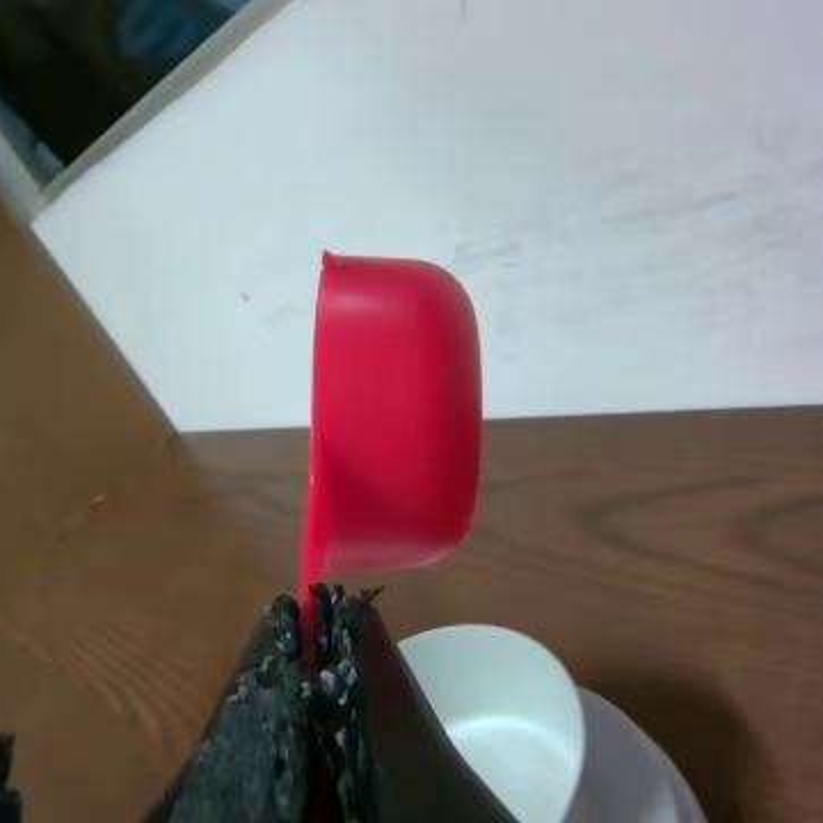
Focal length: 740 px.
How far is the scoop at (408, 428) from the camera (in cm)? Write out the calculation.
Actual size ≈ 2.3 cm
Edge pixels: (312, 423), (478, 433)
Size in the image = √((478 - 312)² + (433 - 423)²) = 166 px
Depth = focal length · actual size / size in the image = 740 · 2.3 / 166 = 10.3 cm
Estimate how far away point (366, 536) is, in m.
0.100
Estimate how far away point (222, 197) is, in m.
0.679
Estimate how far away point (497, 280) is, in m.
0.529
